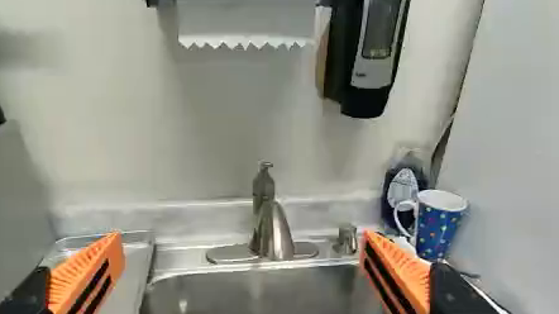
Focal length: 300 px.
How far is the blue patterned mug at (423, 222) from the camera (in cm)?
64.5
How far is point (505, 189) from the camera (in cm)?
53.3
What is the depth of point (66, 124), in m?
0.65
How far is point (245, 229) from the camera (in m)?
0.76
